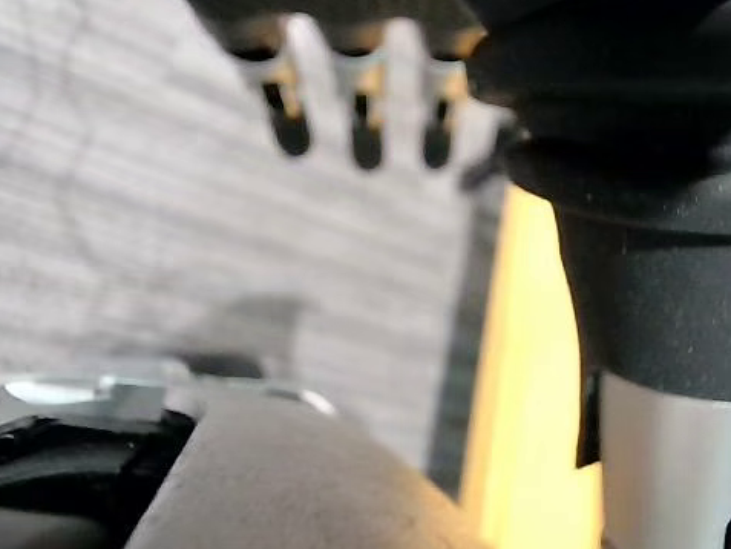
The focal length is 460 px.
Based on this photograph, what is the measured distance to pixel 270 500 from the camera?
0.083 metres

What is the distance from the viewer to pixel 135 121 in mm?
564

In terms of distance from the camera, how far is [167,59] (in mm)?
593

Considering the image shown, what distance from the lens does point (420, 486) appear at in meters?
0.094

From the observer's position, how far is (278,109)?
16.1 centimetres

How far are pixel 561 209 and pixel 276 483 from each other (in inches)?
2.70

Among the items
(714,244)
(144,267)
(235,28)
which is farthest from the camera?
(144,267)

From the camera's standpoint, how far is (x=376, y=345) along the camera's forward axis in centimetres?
64.7

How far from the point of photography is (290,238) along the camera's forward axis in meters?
0.619

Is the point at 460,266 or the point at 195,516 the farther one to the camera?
the point at 460,266

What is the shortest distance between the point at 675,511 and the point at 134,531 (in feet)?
0.259

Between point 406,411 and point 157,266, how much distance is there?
37.4 centimetres

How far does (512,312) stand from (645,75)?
506 mm

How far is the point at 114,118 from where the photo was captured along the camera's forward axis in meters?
0.556

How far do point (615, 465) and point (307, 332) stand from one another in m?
0.553

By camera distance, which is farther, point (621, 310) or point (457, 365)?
point (457, 365)

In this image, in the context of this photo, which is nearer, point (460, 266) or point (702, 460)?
point (702, 460)

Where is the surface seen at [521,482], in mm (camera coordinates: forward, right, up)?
(474, 159, -210)

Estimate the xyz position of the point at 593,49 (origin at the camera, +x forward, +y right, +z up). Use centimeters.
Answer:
(5.0, 2.5, 2.5)

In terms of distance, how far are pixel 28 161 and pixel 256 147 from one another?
0.814 ft

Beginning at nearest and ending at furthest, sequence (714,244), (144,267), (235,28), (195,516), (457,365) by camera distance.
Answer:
(714,244)
(195,516)
(235,28)
(144,267)
(457,365)

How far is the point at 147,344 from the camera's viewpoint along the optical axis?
0.533 metres

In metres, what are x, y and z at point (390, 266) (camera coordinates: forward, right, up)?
(0.677, 0.037, 0.012)
